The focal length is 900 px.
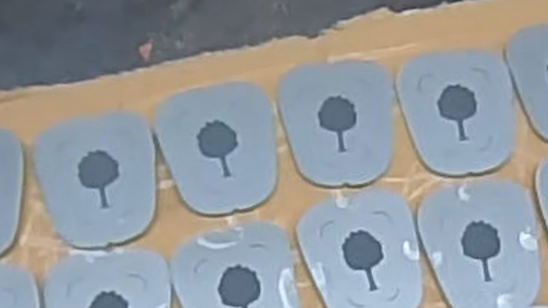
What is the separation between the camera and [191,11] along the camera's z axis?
0.284 metres

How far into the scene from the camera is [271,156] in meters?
0.265

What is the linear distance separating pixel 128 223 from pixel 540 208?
0.120 m

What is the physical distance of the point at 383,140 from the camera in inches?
10.57

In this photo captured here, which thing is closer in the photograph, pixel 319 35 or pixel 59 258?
pixel 59 258

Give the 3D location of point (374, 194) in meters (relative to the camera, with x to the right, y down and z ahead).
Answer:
(0.029, 0.012, 0.264)

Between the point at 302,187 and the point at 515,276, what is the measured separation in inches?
2.62

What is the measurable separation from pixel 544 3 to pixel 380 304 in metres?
0.110

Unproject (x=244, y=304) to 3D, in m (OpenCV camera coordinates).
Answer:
(-0.008, 0.042, 0.251)

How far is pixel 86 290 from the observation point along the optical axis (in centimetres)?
24.9

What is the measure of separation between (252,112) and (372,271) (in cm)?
5.9

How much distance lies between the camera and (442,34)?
27.9 cm

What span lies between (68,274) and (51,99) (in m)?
0.054

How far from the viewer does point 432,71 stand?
10.78 inches

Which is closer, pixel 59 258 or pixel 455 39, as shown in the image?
pixel 59 258

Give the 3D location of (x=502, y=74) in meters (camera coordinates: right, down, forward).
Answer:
(0.070, -0.024, 0.274)

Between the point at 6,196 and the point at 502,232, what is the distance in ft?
0.469

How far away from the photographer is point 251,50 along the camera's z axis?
10.95 inches

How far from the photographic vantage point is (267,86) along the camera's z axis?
0.891 ft

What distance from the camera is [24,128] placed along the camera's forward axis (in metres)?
0.261
